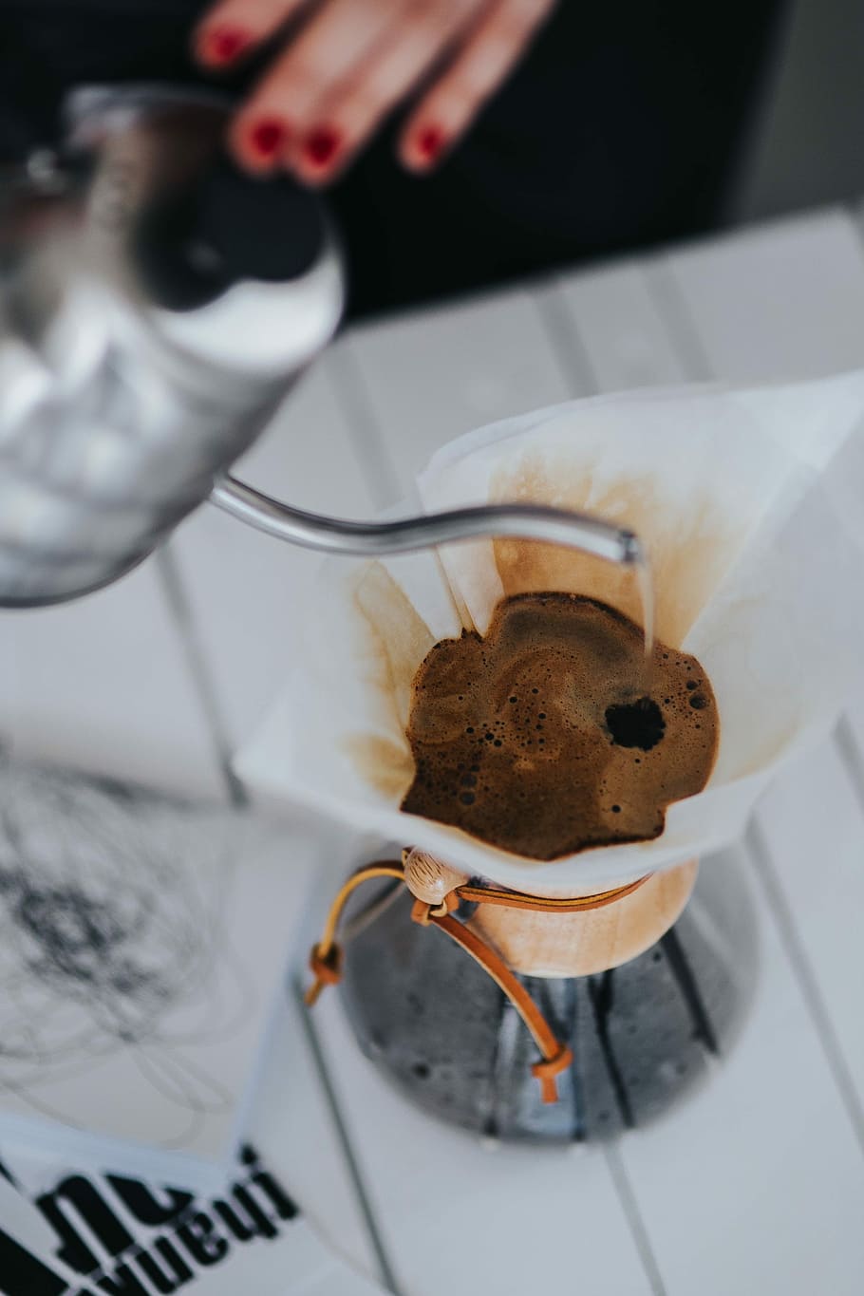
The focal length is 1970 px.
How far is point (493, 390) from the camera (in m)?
0.855
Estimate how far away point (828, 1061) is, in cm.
70.8
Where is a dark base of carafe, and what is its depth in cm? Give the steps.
Position in the image: (593, 1014)
Edges: (360, 1041), (749, 1002)
Apparent span = sqrt((749 - 360)^2 + (1041 - 1002)^2) = 391 px
Real span: about 12.8 cm
Distance from the camera = focal length * real span / apparent span = 1970 * 12.8 / 391 = 64.5 cm
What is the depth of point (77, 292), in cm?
49.1
